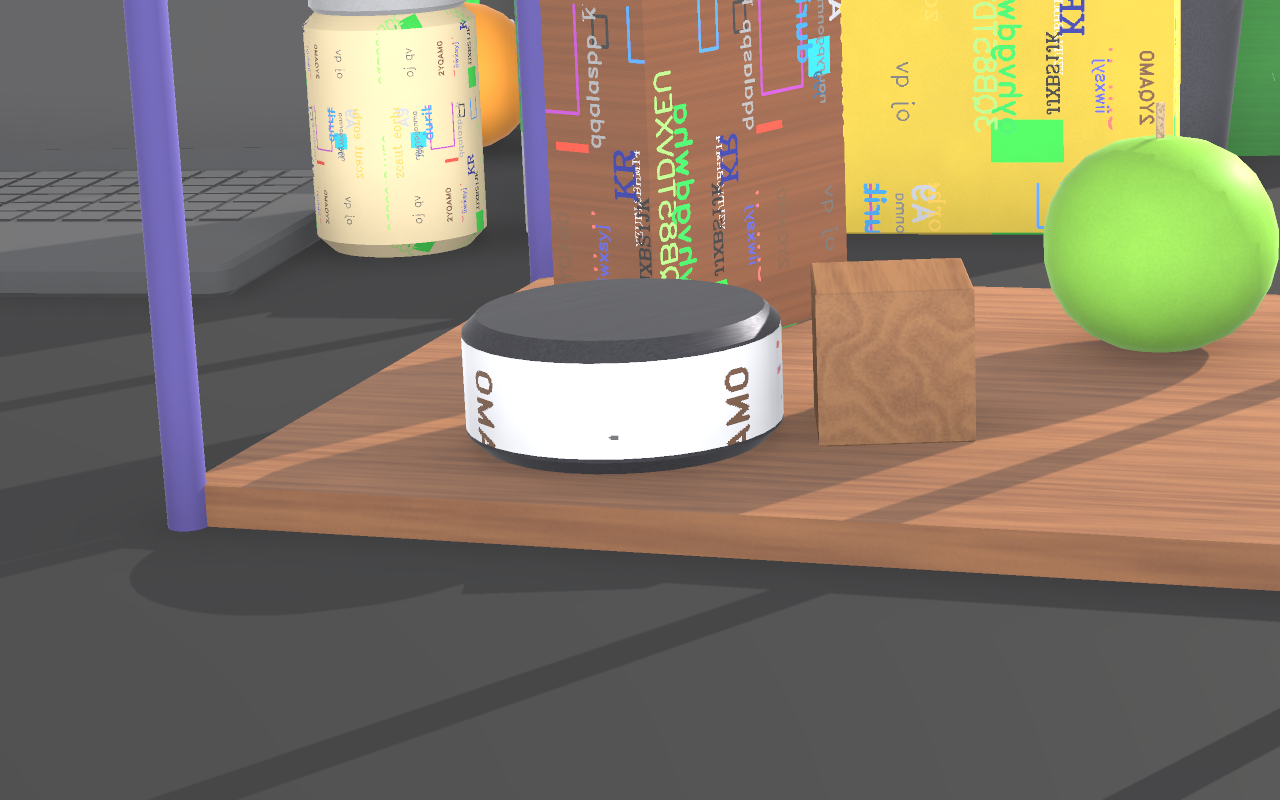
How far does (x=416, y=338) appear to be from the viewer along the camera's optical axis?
3.068ft

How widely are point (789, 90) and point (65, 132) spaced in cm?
47.7

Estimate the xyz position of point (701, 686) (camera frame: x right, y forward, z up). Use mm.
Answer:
(13, 598, -61)

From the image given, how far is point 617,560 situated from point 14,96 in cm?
63.9

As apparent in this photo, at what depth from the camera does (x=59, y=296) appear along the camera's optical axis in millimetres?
1024

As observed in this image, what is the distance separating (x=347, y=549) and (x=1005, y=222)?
430 millimetres

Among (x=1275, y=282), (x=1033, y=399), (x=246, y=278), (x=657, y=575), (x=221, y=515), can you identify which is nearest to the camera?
(x=657, y=575)

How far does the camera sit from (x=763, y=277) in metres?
0.865

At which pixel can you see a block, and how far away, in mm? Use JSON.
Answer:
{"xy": [893, 352], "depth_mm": 732}

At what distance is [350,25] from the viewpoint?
1.050 m

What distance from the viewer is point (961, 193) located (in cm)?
106.6

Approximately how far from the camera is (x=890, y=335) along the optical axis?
73.1 cm

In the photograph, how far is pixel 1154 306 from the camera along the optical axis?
31.38 inches

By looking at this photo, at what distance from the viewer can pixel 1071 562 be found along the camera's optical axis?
0.658 meters

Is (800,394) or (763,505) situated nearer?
(763,505)

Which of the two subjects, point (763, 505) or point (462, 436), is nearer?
point (763, 505)

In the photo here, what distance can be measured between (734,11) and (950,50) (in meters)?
0.234

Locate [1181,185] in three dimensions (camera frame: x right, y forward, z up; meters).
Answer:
(0.152, 0.794, 0.060)
